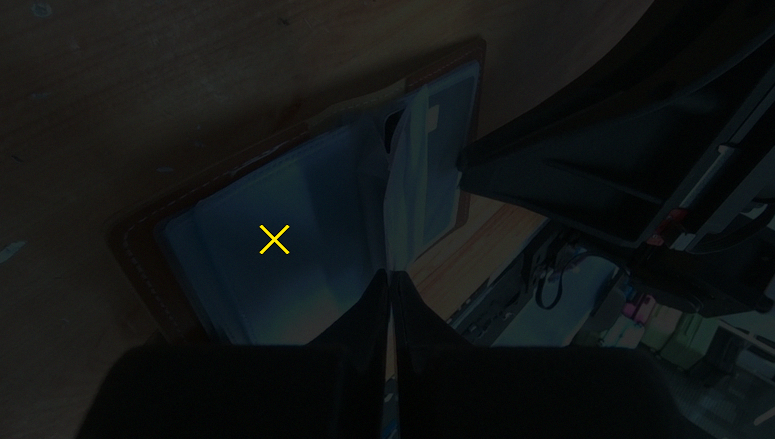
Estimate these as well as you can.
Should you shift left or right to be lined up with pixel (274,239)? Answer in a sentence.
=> To grasp pixel (274,239), the jaws have to slide left.
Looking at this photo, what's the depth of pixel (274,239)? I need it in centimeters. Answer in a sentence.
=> Looking through the camera, pixel (274,239) is about 12.5 cm away.
